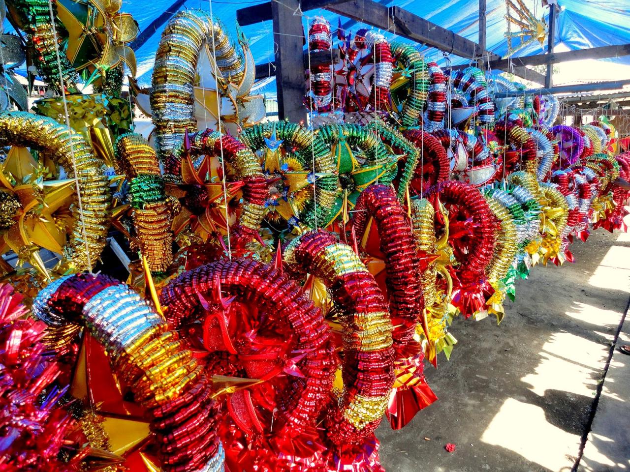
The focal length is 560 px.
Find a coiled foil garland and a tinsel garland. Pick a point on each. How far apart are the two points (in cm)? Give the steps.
Coiled foil garland: pixel (184, 72), depth ~ 155.5 cm
Tinsel garland: pixel (356, 336), depth ~ 120.4 cm
Gap in the image plane ~ 80.5 cm
Depth gap = 155.5 - 120.4 = 35.1 cm
Distance = sqrt(gap in the image plane**2 + depth gap**2) = sqrt(80.5**2 + 35.1**2) = 87.8 cm
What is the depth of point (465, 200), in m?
1.80
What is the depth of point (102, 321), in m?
0.94
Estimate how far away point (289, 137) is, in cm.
172.6
